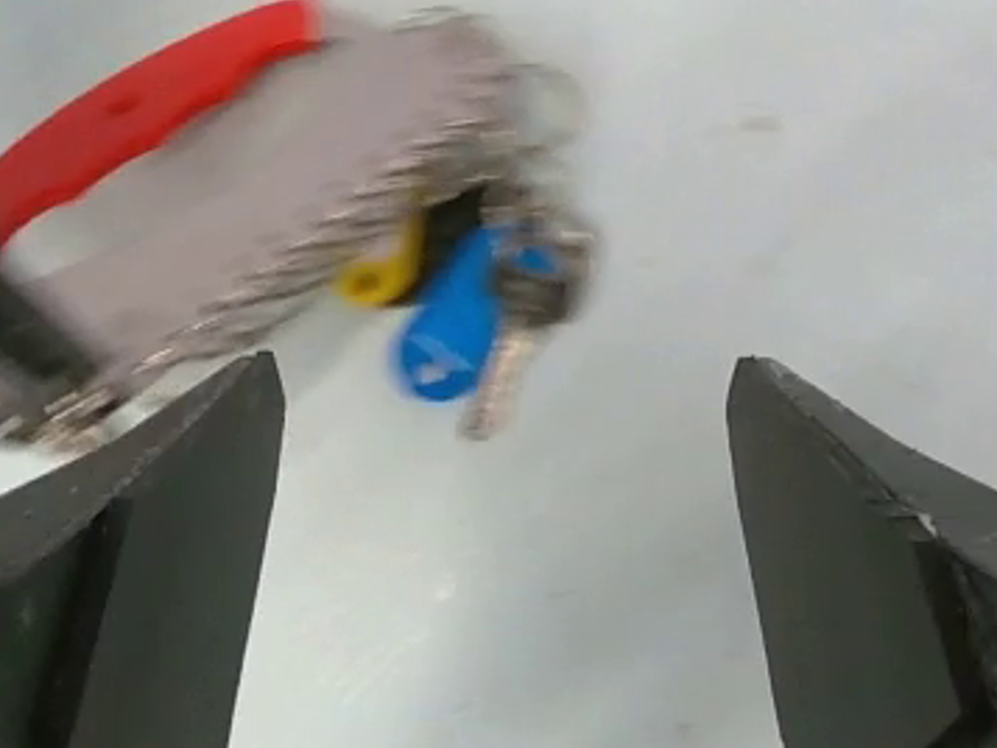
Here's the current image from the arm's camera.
Q: Would it be wrong to deny that the blue tag at 448,341 is to the left of the red curved grip, from the camera's perspective?
a) no
b) yes
A: a
Q: In pixel coordinates with the origin at the top-left and y increasing downward, which has the larger y value: the yellow tag at 372,280 or the red curved grip?
a) the yellow tag
b) the red curved grip
A: a
Q: In Hebrew reading order, which of the red curved grip or the blue tag at 448,341 would be read last?
a) the blue tag
b) the red curved grip
A: b
Q: If this photo were flipped upside down, would the red curved grip appear above the yellow tag at 372,280?
a) yes
b) no
A: b
